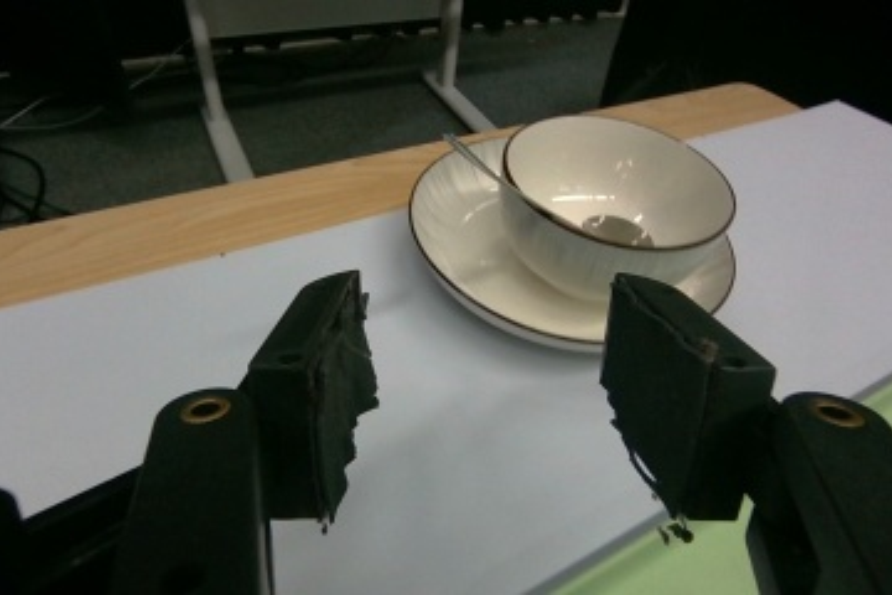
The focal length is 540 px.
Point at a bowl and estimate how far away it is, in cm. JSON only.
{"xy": [623, 209], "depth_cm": 30.8}
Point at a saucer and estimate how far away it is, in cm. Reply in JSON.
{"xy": [481, 273], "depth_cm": 30.2}
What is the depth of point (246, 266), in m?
0.303
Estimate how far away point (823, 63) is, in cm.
100.2
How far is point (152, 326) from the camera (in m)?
0.269
